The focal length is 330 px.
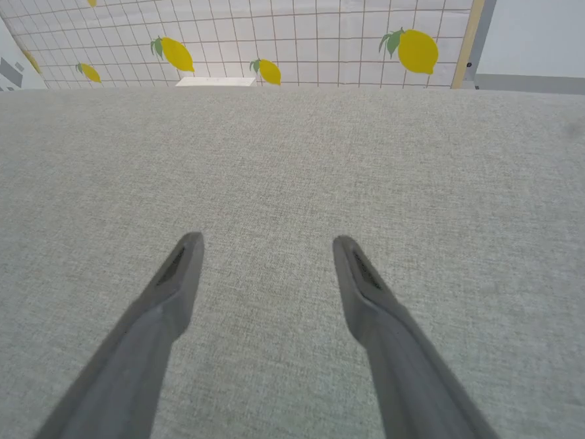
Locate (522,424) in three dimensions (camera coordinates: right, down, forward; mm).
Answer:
(76, 68, 115)

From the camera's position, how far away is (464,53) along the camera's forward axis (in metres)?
0.67

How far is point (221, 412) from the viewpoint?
0.12m

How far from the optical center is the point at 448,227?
0.17 meters

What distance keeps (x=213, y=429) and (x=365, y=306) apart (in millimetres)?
80

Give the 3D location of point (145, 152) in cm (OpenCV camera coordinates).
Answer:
(-11.2, -5.2, 23.9)

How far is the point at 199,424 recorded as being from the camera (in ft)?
0.39

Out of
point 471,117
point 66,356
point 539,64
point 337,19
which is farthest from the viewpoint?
point 539,64

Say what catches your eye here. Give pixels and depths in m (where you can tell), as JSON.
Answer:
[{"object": "lemon-patterned grid screen", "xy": [296, 30], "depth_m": 0.711}, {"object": "white box", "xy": [216, 82]}]

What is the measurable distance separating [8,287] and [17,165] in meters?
0.14

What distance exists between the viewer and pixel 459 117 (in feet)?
0.81

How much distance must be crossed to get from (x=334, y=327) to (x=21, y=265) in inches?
6.97

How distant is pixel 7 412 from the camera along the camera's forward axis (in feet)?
0.40

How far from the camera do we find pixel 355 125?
0.802 ft

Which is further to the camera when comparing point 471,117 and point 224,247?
point 471,117

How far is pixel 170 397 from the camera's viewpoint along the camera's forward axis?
125mm

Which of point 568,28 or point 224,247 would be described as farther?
point 568,28

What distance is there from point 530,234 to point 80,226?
0.803 ft
